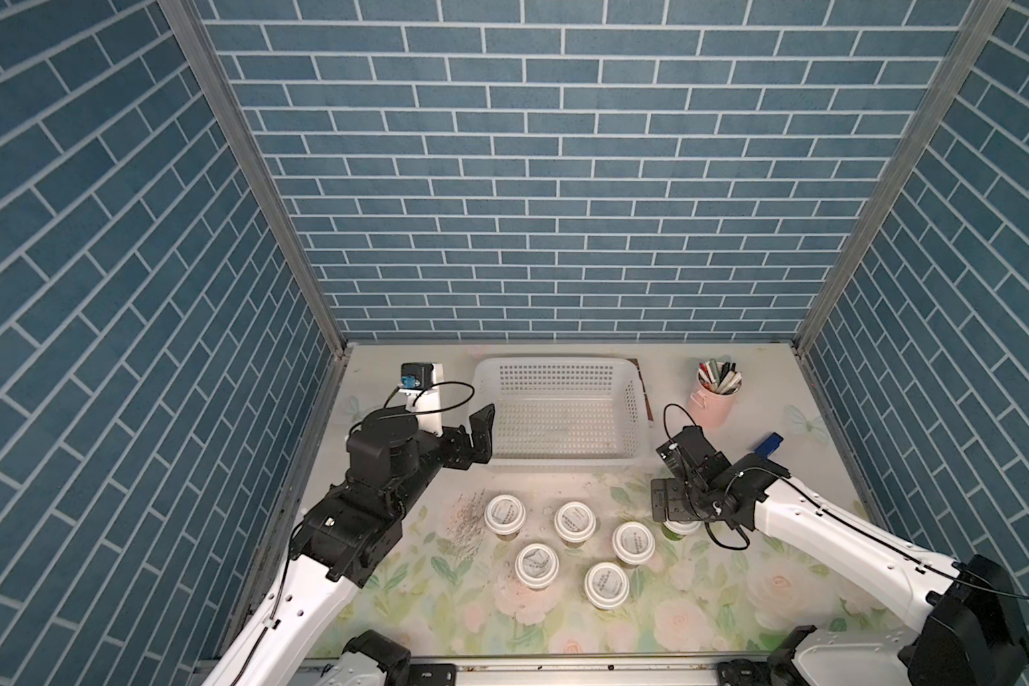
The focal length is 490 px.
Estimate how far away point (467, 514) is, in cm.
94.2
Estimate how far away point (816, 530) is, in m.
0.512
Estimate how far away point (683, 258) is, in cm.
107.5
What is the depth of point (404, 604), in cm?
83.7
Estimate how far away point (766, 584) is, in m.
0.865
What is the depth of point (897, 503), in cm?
95.1
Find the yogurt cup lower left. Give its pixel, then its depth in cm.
(537, 566), 81.6 cm
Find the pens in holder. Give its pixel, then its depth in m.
(721, 378), 1.034 m
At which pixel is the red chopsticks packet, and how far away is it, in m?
(644, 384), 1.137 m
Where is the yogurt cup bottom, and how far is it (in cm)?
(606, 585), 79.3 cm
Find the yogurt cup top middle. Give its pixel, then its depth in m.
(575, 522), 0.863 m
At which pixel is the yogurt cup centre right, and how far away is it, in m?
(633, 544), 0.842 m
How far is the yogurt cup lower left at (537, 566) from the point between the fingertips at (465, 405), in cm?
31.1
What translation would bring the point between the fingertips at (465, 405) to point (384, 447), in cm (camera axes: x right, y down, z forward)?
-4.0, 3.3, -22.6
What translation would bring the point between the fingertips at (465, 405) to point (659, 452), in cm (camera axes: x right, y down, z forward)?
27.5, 6.5, -2.2
